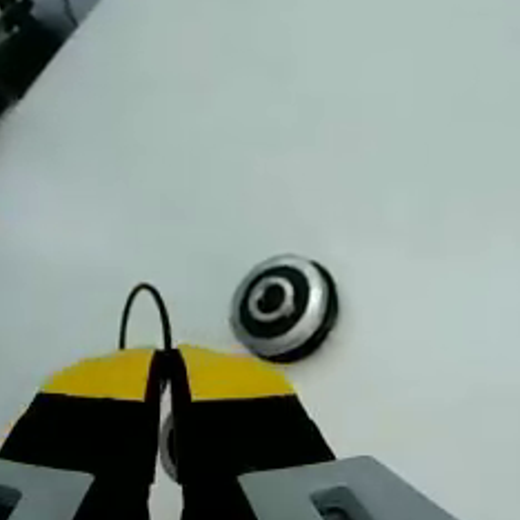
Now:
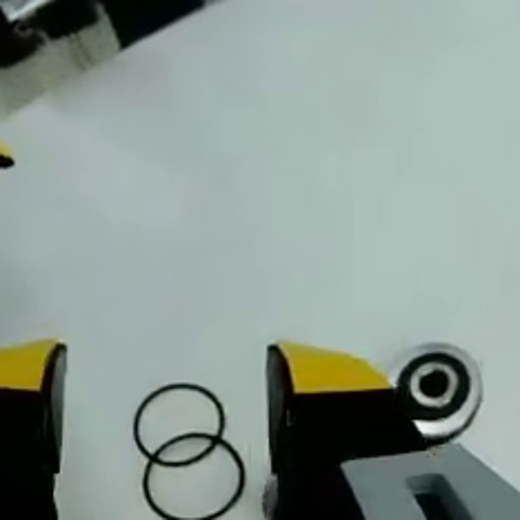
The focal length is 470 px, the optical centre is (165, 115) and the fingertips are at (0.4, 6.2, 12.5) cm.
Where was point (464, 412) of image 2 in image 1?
[311, 318]
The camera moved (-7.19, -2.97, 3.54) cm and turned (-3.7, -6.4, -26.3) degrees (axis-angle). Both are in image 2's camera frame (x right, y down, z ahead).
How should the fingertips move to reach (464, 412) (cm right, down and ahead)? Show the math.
In image 1: (311, 318)
Lens distortion: too large to triangulate
Depth by eye ≈ 12.2 cm
Right of the camera ≈ 11.1 cm
Down from the camera ≈ 11.0 cm
Offset = (right, down, depth) − fingertips = (11.1, 11.0, 12.2) − (0.4, 6.2, 12.5) = (10.7, 4.8, -0.3) cm
Would the fingertips close on that exact spot? no
